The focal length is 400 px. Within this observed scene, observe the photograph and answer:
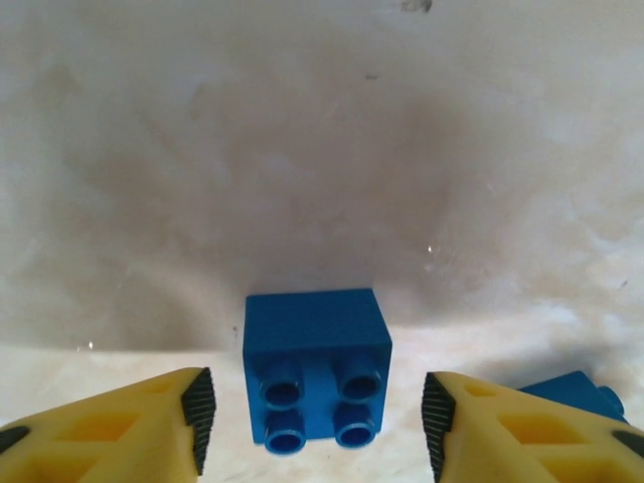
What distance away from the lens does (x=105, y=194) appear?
0.263ft

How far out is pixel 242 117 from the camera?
2.97 inches

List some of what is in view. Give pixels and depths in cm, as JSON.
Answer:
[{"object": "small blue lego", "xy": [315, 377], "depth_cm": 8.5}]

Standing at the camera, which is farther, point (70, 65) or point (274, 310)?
point (274, 310)

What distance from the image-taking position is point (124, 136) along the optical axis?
75 mm

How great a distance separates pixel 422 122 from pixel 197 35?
45 mm

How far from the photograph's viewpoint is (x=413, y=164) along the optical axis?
8.4 cm

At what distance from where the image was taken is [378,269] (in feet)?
0.316

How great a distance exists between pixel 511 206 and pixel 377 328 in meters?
0.042

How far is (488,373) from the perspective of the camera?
0.120 m

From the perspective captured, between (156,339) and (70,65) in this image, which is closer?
(70,65)

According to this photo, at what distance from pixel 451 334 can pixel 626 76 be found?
0.071 metres

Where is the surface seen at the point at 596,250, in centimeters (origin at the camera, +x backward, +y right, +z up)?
(-10.0, 7.2, -0.1)

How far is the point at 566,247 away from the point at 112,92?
4.23 inches

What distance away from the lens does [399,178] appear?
0.279 ft

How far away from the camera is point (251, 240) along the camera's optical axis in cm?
8.9

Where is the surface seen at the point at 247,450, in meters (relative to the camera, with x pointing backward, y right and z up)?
(-0.126, -0.022, -0.066)
